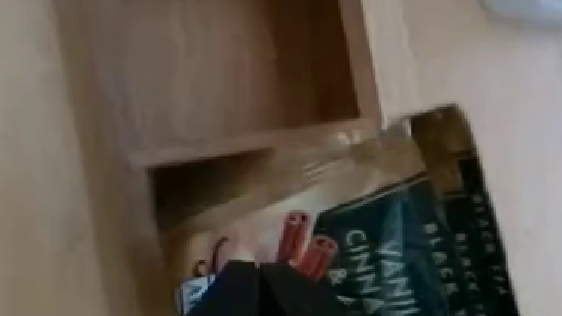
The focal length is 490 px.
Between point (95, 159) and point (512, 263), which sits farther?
point (512, 263)

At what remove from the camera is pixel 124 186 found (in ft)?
0.50

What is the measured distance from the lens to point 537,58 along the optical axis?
0.26 meters

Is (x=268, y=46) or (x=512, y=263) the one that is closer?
(x=268, y=46)

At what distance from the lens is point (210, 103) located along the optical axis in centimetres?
17.2

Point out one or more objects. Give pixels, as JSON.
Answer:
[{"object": "tea sachets", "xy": [410, 269]}]

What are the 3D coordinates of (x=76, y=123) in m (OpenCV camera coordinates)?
(-0.066, -0.011, 0.151)

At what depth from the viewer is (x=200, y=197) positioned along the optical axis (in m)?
0.15

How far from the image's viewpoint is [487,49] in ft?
0.81

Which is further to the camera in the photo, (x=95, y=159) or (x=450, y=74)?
(x=450, y=74)

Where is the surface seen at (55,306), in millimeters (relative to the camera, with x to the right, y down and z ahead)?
(-70, 46, 142)

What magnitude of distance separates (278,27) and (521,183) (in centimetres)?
14.3

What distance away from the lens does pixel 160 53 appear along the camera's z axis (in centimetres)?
16.5

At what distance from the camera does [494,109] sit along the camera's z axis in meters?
0.24

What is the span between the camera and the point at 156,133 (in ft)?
0.53

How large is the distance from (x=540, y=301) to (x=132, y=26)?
223 mm

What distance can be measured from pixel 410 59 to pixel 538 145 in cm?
8.5
